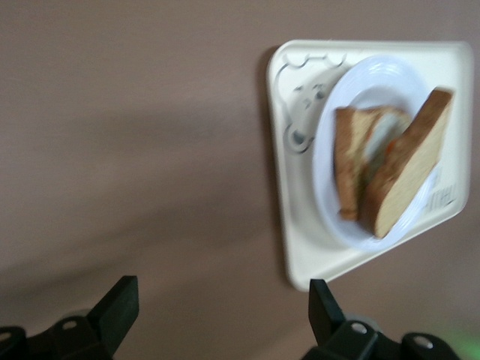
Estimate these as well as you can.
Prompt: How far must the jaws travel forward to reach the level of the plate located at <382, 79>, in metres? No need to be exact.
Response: 0.20 m

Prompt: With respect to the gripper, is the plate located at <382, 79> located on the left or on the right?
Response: right

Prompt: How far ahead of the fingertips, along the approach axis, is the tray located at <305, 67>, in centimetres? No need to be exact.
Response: 16 cm

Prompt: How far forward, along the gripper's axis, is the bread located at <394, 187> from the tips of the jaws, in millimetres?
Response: 129 mm

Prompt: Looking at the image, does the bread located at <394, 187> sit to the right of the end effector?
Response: yep

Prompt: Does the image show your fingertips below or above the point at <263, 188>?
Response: below

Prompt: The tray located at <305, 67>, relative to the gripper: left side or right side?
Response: right

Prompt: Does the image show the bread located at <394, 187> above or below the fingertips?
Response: above

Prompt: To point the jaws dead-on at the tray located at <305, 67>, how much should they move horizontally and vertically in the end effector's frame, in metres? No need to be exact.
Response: 0.08 m to the right, 0.17 m up

